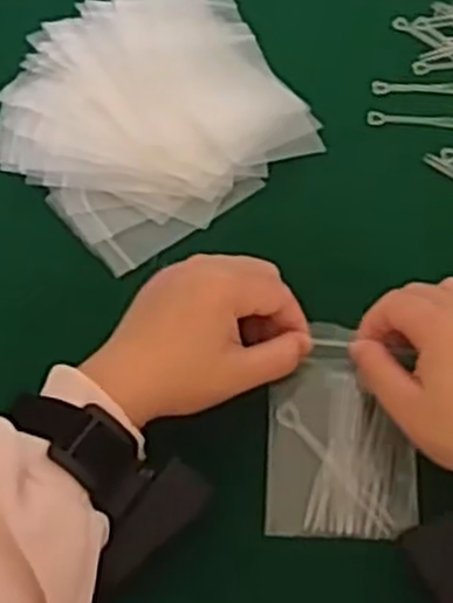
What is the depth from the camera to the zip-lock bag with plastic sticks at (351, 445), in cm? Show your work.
Edges: (340, 326), (340, 538)
Real span across the line of sight ≈ 11.4 cm
Span in pixels = 538 − 326 = 212 px
Focal length ≈ 930 px
Distance from the camera = focal length × real span / span in pixels = 930 × 11.4 / 212 = 50.0 cm
